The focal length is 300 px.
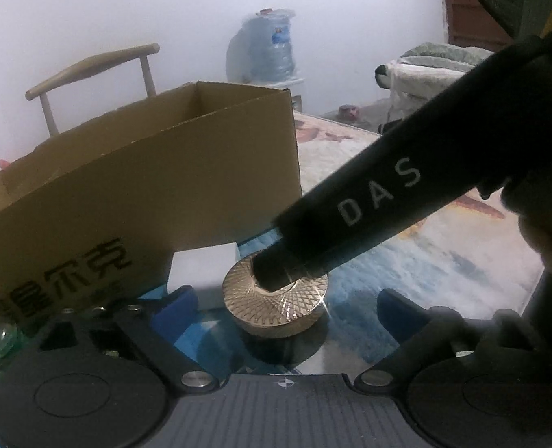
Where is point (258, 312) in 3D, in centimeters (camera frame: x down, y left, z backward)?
(3.8, 0.8, -12.6)

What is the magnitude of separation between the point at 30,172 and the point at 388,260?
0.413 meters

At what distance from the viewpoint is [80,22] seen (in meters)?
1.007

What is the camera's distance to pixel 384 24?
5.726ft

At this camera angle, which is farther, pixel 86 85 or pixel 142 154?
pixel 86 85

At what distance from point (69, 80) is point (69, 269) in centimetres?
82.2

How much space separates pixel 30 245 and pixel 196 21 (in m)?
1.595

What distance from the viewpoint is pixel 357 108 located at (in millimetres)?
1868

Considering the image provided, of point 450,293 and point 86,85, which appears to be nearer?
point 450,293

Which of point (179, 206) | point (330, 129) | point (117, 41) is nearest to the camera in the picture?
point (179, 206)

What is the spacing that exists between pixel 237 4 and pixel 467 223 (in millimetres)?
1664

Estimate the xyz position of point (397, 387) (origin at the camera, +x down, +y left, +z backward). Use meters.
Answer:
(0.037, -0.027, -0.058)

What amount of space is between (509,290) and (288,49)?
1562 millimetres

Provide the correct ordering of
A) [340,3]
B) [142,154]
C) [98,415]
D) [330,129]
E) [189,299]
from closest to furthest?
[98,415] → [189,299] → [142,154] → [330,129] → [340,3]

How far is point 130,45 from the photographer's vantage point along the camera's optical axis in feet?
3.969

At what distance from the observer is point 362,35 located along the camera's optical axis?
173.1 centimetres

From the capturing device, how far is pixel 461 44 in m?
1.970

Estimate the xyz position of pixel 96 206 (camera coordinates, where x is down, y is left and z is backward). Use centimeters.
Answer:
(-1.1, 11.4, -16.9)

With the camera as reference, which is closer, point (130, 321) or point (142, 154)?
point (130, 321)

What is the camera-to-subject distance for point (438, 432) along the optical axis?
0.040m

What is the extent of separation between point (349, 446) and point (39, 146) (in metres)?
0.413

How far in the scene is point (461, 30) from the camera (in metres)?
1.891

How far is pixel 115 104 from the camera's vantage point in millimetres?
1331
